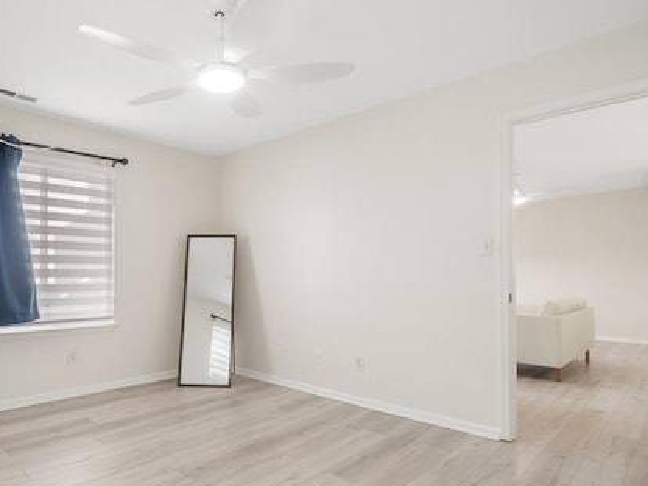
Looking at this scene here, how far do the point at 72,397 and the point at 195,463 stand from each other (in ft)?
6.30

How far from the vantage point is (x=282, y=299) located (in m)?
4.31

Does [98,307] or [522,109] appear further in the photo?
[98,307]

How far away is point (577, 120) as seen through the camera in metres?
4.34

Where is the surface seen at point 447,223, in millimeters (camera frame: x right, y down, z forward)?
(894, -129, 3293)

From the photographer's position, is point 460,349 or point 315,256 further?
point 315,256

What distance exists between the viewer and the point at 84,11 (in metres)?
2.16

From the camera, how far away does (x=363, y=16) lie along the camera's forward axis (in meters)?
2.43

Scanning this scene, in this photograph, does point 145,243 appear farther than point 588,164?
No

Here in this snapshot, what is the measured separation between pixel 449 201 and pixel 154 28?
7.58 feet

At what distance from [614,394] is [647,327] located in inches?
158

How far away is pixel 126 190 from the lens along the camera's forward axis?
4037mm

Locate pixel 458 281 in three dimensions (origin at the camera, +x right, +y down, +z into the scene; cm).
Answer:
(96, 30, 321)

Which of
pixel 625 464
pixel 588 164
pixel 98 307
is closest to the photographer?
pixel 625 464

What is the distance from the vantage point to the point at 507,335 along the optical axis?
2.98 metres

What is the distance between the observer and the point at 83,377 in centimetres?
355

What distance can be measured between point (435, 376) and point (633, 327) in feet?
19.6

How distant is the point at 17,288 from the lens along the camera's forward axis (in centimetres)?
305

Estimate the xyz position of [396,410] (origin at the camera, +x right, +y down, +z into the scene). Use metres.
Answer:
(0.57, 1.39, 3.41)

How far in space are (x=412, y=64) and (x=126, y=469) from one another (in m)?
3.17

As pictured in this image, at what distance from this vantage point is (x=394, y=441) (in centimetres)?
284

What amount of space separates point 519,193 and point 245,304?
17.9 feet

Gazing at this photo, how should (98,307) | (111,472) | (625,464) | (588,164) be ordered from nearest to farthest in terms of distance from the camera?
(111,472), (625,464), (98,307), (588,164)
